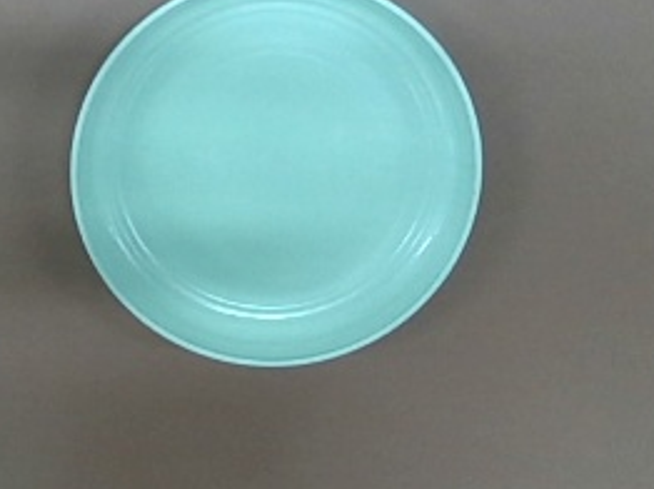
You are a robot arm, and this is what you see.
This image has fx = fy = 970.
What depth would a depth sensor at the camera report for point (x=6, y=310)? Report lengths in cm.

About 49.7 cm.

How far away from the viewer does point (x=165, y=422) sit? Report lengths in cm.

53.0 cm.

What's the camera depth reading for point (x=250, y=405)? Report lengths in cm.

Approximately 53.3 cm.

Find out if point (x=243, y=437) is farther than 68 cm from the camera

no

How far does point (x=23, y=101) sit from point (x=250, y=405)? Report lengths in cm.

It comes to 20.4 cm.

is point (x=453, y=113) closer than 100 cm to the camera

yes

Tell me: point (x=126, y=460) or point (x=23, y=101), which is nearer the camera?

The closer one is point (x=23, y=101).

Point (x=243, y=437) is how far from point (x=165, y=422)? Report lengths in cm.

Around 4.4 cm, point to point.

